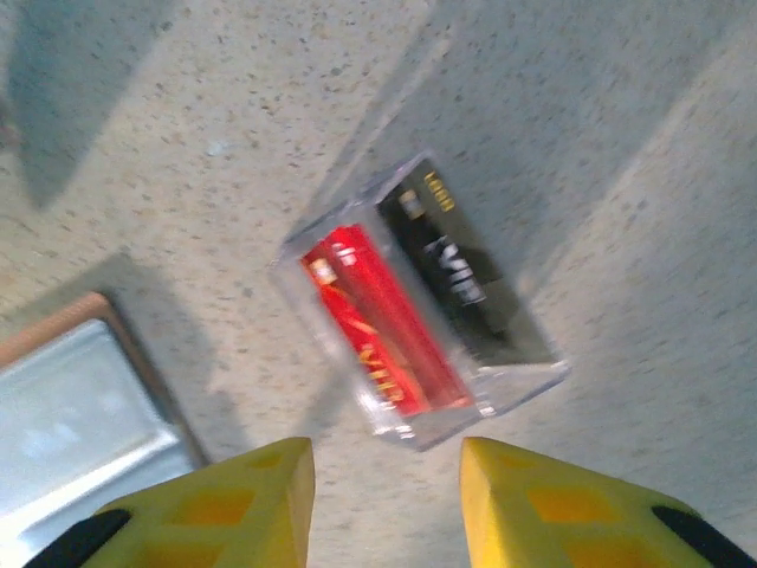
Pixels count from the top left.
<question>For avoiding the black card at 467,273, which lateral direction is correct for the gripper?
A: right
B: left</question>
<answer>B</answer>
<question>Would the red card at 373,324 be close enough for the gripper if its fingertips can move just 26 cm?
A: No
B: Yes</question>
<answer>B</answer>
